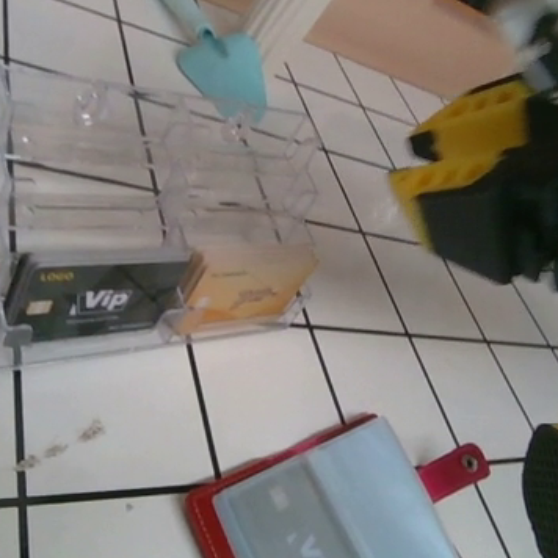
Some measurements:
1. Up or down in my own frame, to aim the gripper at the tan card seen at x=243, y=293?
To aim directly at the tan card seen at x=243, y=293, the end effector must shift, in its own frame, down.
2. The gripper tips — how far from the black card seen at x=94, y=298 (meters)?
About 0.219 m straight-line.
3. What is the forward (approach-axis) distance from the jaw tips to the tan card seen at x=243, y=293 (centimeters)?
23.7 cm from the fingertips.
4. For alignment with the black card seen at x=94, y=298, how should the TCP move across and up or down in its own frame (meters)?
It's 0.066 m to the left and 0.094 m down.
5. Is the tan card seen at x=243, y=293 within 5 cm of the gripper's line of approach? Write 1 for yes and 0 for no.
0
